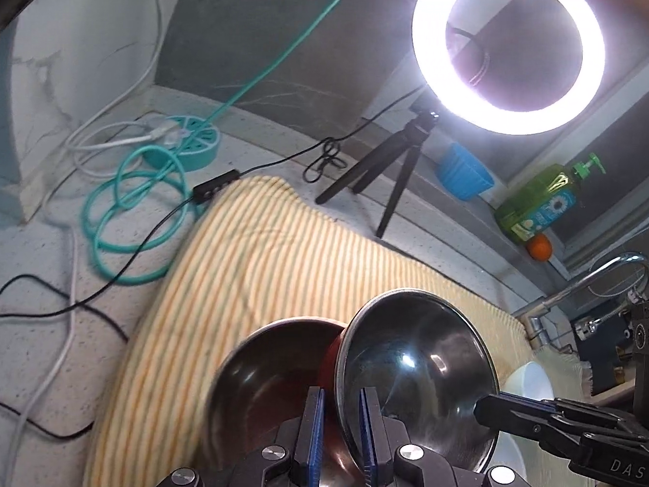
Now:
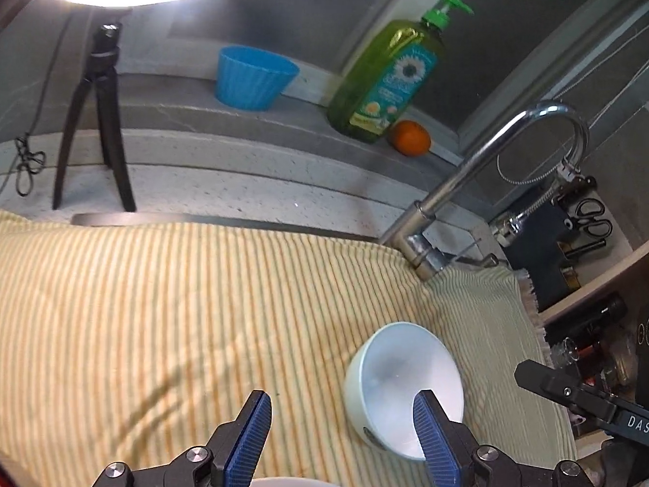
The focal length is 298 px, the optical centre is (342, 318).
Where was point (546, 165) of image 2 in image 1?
[621, 285]
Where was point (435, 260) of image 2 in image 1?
[544, 337]
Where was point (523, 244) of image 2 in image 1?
[592, 342]
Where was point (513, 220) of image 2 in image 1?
[591, 323]
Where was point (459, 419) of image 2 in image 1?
hidden
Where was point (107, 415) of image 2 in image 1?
hidden
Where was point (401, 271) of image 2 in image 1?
[522, 338]
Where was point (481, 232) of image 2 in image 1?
[563, 327]
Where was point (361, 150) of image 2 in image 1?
[511, 249]
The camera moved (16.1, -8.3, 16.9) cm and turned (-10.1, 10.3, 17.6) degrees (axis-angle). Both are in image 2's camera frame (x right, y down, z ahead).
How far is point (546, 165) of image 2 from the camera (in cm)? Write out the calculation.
Match in image 1: (621, 285)
Lens distortion: too large to triangulate
Depth by eye: about 46.8 cm
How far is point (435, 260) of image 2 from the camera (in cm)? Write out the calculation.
Match in image 1: (544, 337)
Lens distortion: too large to triangulate
Depth by eye: about 35.8 cm
